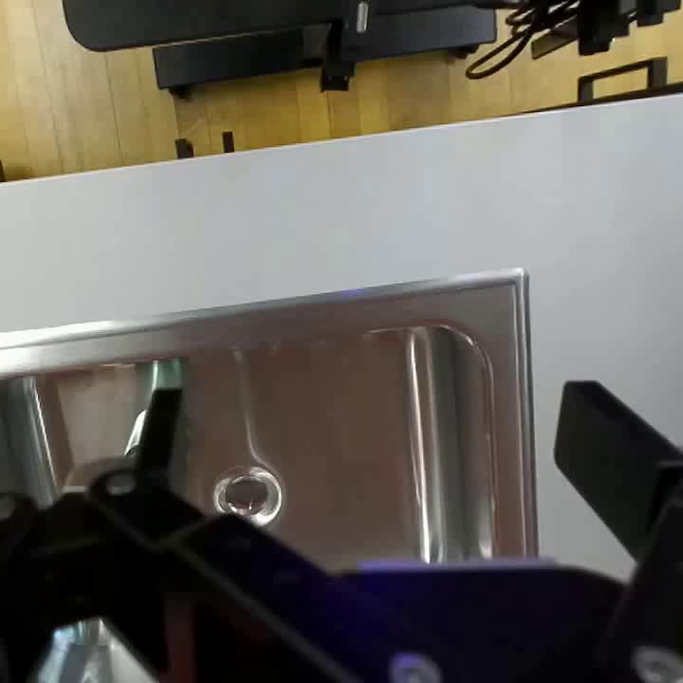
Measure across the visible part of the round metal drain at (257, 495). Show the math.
True span: about 6.6 cm
Edge pixels: (219, 481), (281, 504)
Span in the image = sqrt((281 - 219)^2 + (504 - 481)^2) = 66 px
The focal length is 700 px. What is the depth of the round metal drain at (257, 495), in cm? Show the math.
Depth = focal length * true span / span in the image = 700 * 6.6 / 66 = 70.0 cm
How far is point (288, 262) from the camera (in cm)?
52.1
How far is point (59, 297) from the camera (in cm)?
51.9
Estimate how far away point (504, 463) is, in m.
0.57
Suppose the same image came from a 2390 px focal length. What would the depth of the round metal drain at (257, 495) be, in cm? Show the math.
Depth = focal length * true span / span in the image = 2390 * 6.6 / 66 = 239.0 cm
